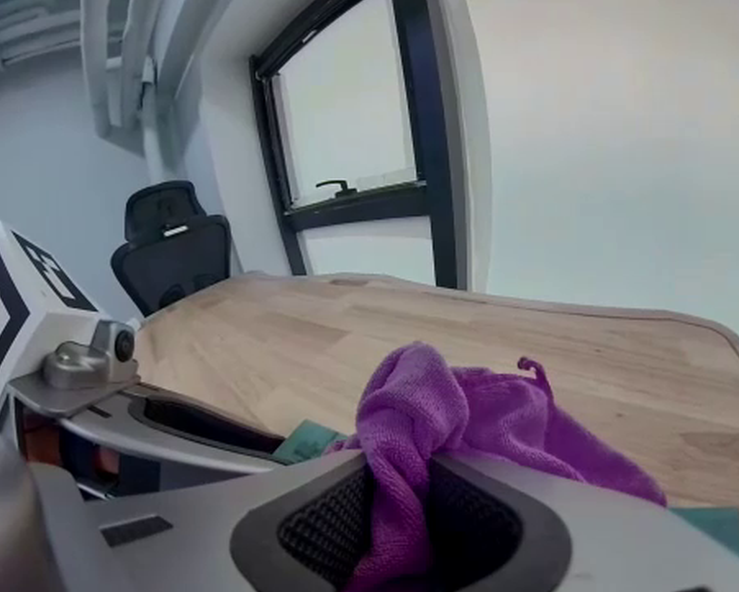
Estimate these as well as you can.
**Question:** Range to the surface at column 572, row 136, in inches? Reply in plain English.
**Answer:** Looking through the camera, the surface at column 572, row 136 is about 17.0 in away.

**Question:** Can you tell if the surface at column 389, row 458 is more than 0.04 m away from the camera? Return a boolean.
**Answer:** true

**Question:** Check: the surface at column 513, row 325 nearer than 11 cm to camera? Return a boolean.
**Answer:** false

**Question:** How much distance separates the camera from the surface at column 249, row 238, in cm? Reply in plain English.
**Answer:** Looking through the camera, the surface at column 249, row 238 is about 116.8 cm away.

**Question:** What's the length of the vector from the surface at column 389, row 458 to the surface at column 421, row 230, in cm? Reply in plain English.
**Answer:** The straight-line distance between the surface at column 389, row 458 and the surface at column 421, row 230 is 76.7 cm.

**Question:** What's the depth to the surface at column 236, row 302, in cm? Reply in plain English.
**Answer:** The estimated depth of the surface at column 236, row 302 from the camera is 61.5 cm.

